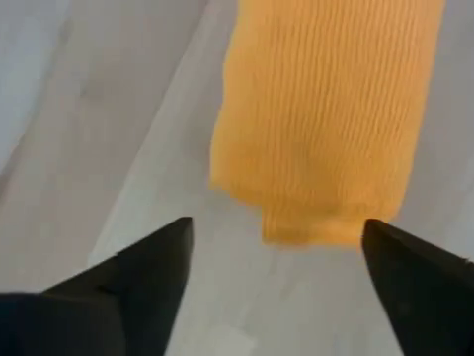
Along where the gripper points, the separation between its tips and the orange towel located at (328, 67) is 0.008 m.
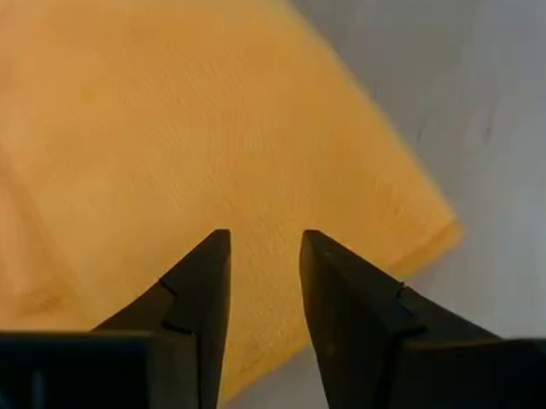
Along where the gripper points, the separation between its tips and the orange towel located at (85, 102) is 0.054 m.
